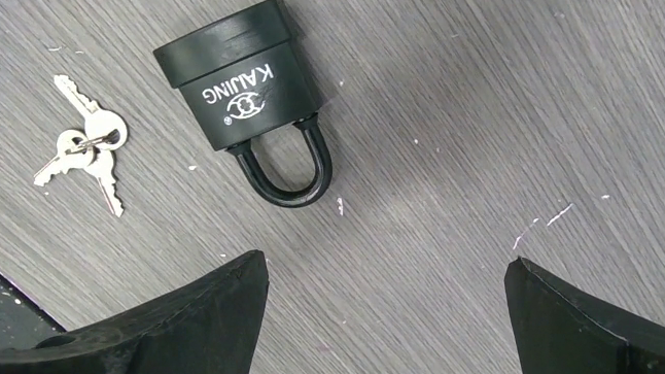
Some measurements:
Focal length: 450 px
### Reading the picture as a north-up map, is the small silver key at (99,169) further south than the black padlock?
yes

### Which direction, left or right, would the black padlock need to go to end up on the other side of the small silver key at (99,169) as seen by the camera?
left

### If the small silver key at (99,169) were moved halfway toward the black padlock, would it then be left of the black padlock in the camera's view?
yes

